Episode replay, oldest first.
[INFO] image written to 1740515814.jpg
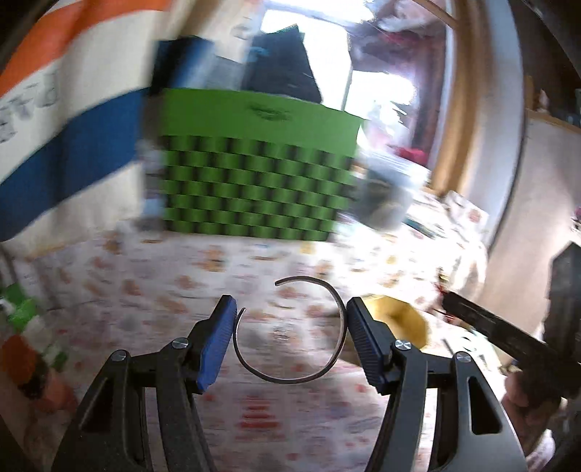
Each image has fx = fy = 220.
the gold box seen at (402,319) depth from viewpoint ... 0.33 metres
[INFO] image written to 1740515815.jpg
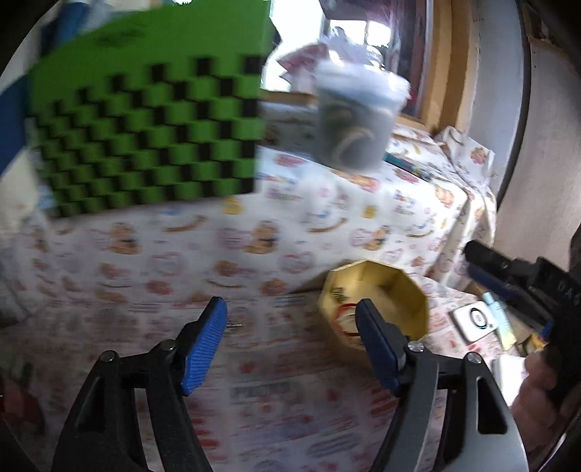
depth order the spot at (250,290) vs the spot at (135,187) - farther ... the spot at (250,290)
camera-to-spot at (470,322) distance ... 0.23 metres
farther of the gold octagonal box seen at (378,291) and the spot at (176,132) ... the gold octagonal box seen at (378,291)
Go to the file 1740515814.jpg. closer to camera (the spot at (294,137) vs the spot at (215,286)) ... the spot at (294,137)
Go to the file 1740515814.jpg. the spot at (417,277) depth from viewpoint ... 0.32 metres
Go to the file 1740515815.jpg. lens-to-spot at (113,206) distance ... 0.12 metres
